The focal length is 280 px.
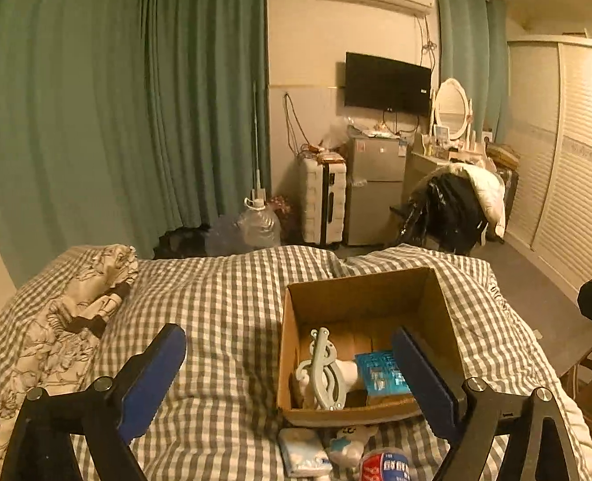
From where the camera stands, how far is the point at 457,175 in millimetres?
1080

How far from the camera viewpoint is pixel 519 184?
71.27 inches

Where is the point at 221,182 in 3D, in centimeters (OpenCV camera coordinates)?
(-58.7, -45.8, 207.5)

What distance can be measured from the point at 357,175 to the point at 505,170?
1381mm

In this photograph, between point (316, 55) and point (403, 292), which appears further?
point (316, 55)

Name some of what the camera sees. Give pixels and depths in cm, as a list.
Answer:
- pale green hook [326, 370]: 32.2 cm
- bottle [382, 477]: 19.8 cm
- white packet [303, 453]: 25.0 cm
- box [433, 298]: 34.9 cm
- checked bed [219, 303]: 42.9 cm
- teal blister pack [382, 372]: 31.8 cm

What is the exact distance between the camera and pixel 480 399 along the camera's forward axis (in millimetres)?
58

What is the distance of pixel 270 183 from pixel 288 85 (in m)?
0.79

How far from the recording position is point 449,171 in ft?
3.70

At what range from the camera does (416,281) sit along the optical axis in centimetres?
37.5

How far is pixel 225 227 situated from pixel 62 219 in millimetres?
1055

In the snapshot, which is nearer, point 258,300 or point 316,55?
point 258,300

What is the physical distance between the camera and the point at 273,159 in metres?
2.05

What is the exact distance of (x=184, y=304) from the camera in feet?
1.34

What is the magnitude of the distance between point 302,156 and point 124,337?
169.1 cm

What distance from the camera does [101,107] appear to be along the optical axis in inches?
42.08

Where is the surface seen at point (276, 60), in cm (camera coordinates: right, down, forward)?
(-13.2, -132.9, 171.2)
